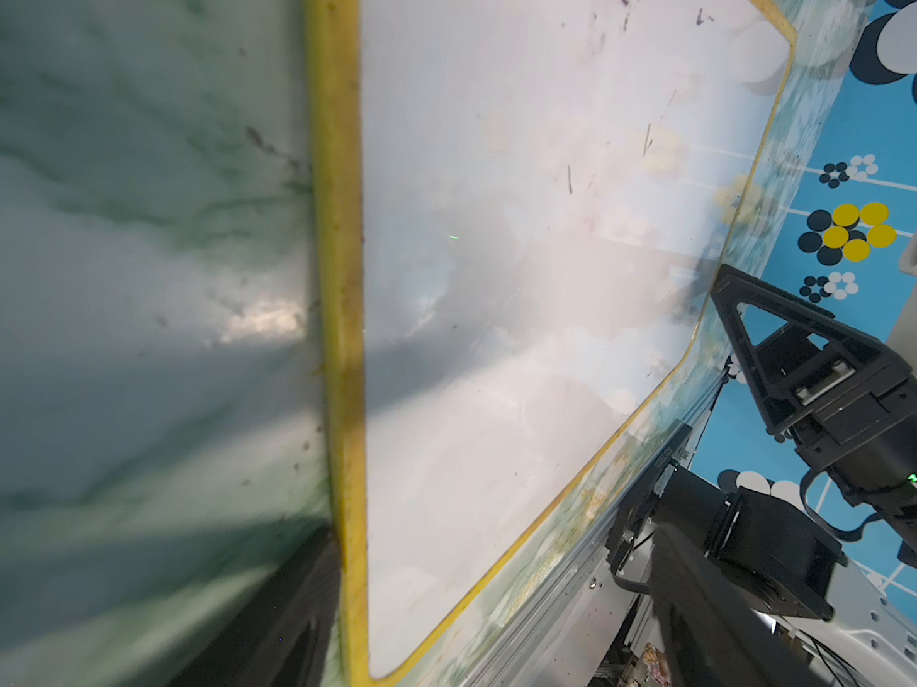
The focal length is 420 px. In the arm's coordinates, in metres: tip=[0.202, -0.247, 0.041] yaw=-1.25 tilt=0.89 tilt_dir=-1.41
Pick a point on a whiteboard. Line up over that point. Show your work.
Whiteboard: at (570, 87)
Going straight down, the gripper lands at: (408, 479)
Offset right in the picture ≈ 0.061 m
Offset up in the picture ≈ 0.079 m
Picture right, in the arm's axes = (cos(yaw), sin(yaw)) = (cos(-1.25), sin(-1.25)) = (0.315, -0.949)
Picture up, in the arm's axes = (-sin(yaw), cos(yaw)) = (0.949, 0.315)
Move = offset right · picture right + offset up · picture up = 0.061 · (0.315, -0.949) + 0.079 · (0.949, 0.315) = (0.094, -0.033) m
Goal = tip + move = (0.202, -0.247) + (0.094, -0.033) = (0.296, -0.280) m
Length of the move = √(0.094² + (-0.033)²) = 0.100 m
Lined up before the move (within 0.02 m)? 0.100 ≥ 0.02, so no
